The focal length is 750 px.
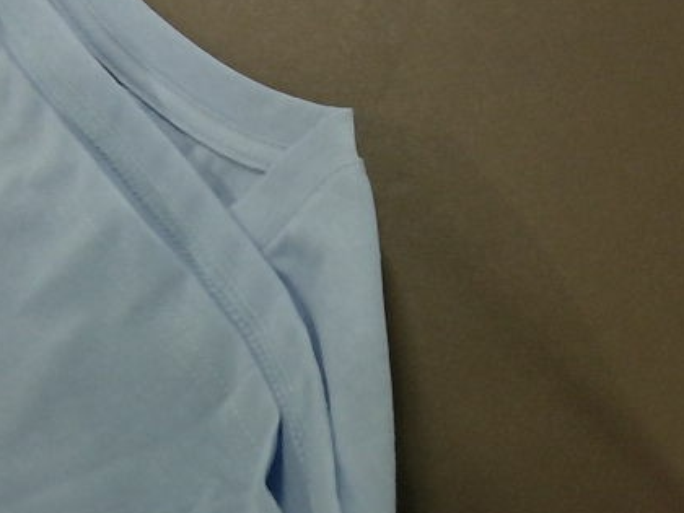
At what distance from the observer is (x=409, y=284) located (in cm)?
22.1

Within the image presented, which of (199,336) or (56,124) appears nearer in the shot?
(199,336)

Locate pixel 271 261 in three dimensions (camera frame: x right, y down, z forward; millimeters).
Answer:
(-21, 1, 227)

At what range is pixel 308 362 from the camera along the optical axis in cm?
21.2

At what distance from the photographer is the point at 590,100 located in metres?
0.230

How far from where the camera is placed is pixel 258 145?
0.239m

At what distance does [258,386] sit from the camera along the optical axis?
21.3 cm

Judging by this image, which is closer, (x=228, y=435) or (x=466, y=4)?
(x=228, y=435)

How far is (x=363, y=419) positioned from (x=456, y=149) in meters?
0.086

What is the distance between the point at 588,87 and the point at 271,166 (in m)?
0.097

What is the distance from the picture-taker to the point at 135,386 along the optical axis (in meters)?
0.220

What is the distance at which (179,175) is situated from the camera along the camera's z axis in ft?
0.770

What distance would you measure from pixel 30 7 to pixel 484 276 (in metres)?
0.183

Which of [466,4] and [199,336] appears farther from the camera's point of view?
[466,4]

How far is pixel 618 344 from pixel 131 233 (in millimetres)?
145

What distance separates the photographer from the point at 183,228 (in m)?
0.230

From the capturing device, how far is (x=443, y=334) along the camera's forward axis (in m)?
0.215

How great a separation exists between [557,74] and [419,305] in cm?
8.2

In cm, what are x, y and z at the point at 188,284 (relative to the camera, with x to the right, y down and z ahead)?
(-4.6, 0.8, 22.4)

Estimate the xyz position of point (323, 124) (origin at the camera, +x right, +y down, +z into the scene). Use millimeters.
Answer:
(-6, -41, 238)

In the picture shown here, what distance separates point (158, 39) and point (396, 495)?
168 mm
